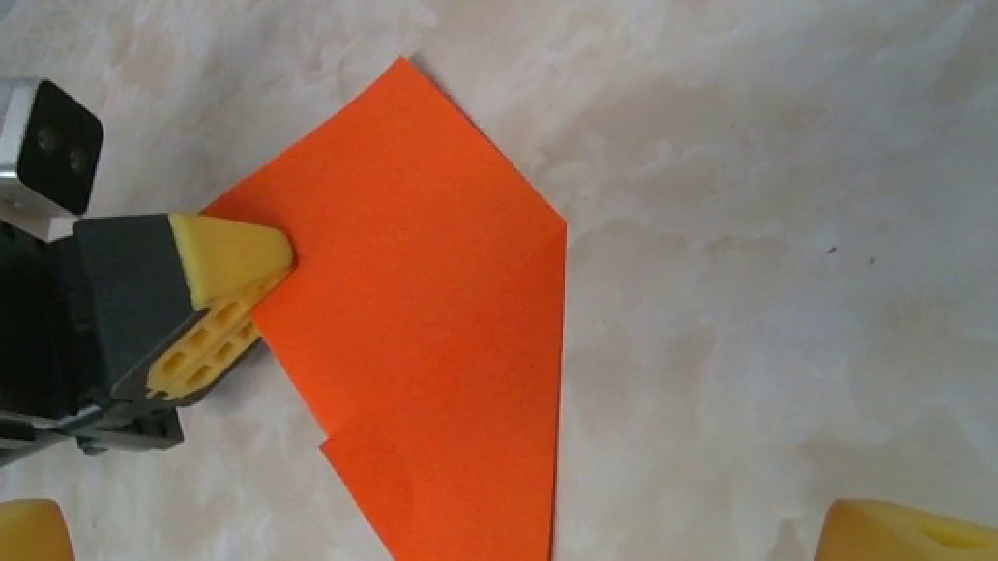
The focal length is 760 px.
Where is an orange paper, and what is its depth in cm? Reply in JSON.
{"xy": [412, 325], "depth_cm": 23.3}
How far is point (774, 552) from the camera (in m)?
0.158
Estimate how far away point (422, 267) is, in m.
0.238
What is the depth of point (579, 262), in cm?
20.9
